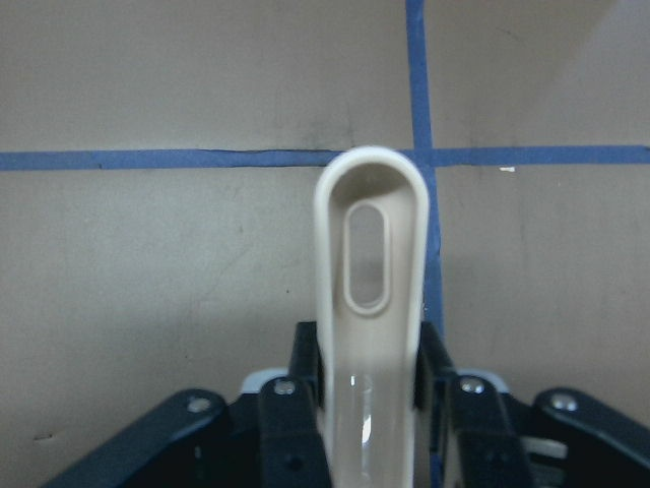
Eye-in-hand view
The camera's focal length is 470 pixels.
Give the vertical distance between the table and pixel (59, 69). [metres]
About 0.000 m.

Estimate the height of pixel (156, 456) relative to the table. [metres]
About 0.146 m.

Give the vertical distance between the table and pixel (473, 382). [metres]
About 0.127 m.

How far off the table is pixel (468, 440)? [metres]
About 0.148 m.

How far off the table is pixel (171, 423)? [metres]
About 0.138 m.

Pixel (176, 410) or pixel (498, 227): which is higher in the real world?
Pixel (176, 410).

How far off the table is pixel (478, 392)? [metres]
About 0.131 m.

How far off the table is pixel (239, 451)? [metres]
About 0.127 m.

